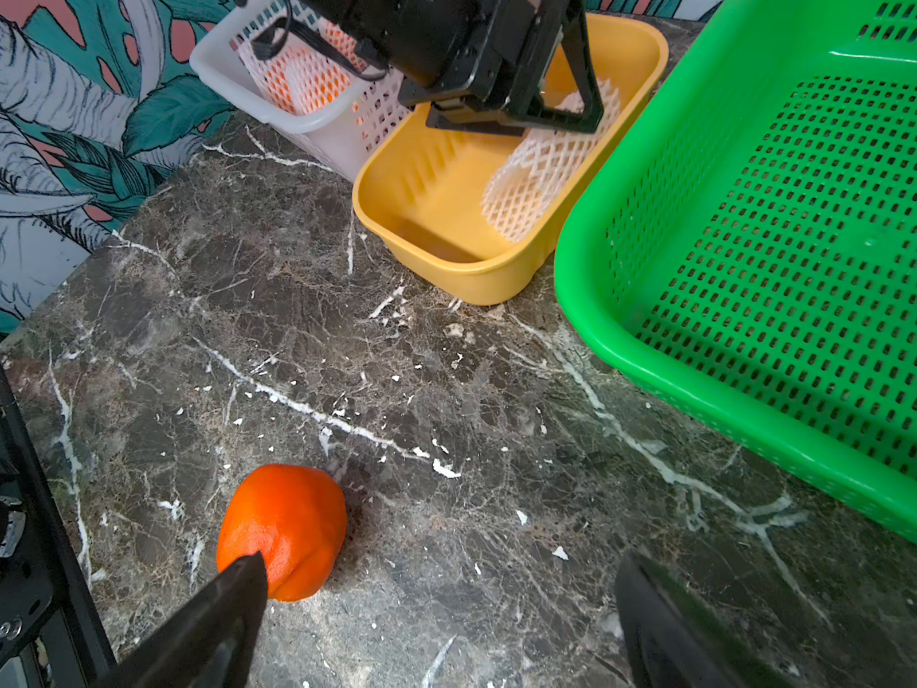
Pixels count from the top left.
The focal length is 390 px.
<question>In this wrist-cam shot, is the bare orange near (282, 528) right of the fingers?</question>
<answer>no</answer>
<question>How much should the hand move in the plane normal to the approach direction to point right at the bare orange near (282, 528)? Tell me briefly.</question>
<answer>Shift 87 mm to the left and 88 mm down.</answer>
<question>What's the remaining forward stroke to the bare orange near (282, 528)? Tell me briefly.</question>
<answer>Roughly 88 mm ahead of the tips.</answer>
